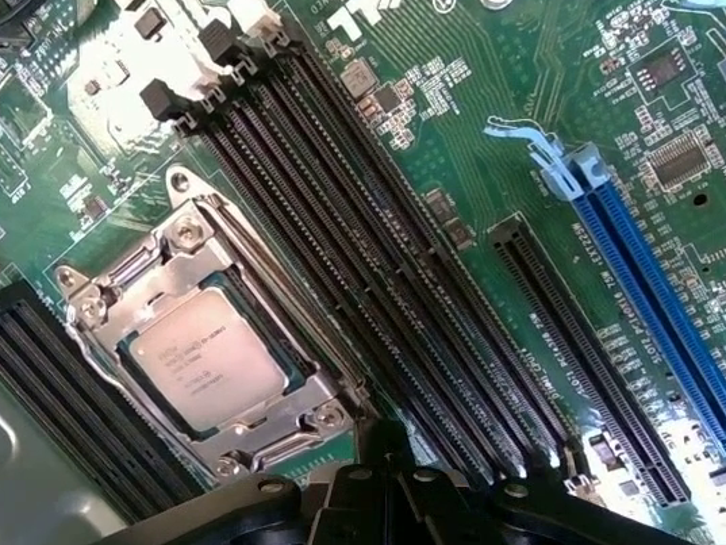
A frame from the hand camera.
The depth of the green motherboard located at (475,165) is 13.4 centimeters.
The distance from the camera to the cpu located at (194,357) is 16.1 centimeters.
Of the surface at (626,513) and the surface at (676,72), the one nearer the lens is the surface at (676,72).
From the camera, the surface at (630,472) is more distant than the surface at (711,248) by 2.5 centimeters.
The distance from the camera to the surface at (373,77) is 13.0 centimeters.
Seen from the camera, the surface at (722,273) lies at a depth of 13.2 centimeters.
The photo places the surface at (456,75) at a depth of 12.8 centimeters.
